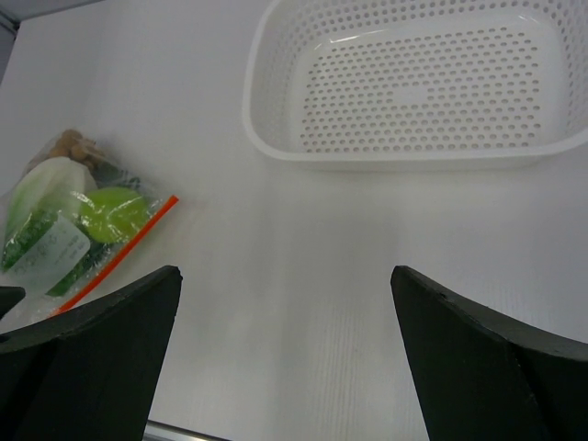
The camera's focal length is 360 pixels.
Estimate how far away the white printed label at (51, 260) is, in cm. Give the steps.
Physical size ≈ 5.0 cm
Opposite edges: (35, 245), (66, 274)
Size in the image = √((66 - 35)² + (274 - 245)²) = 42 px
Distance = focal length · physical size / size in the image = 360 · 5.0 / 42 = 42.9 cm
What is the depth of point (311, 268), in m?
0.417
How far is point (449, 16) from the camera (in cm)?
43.2
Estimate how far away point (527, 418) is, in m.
0.066
